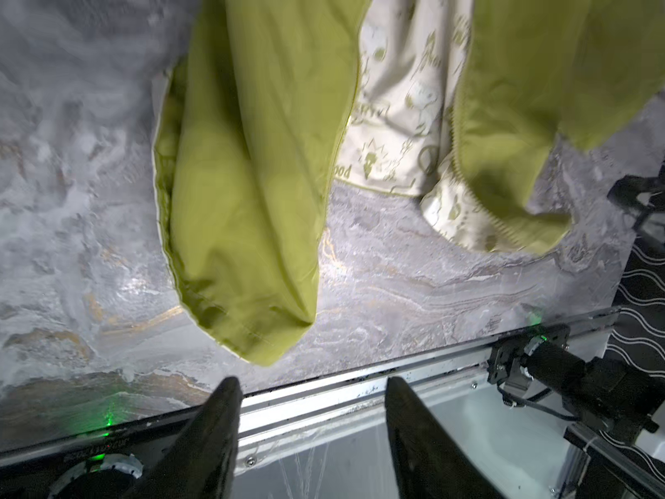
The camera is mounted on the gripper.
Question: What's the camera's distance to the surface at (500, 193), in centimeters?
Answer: 30.8

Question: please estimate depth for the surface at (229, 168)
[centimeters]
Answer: 19.3

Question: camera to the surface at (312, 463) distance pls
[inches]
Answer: 13.8

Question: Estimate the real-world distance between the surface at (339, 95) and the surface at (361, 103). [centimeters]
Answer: 6.0

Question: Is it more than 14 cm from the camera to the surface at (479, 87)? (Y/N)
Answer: Y

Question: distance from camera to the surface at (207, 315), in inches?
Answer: 8.0

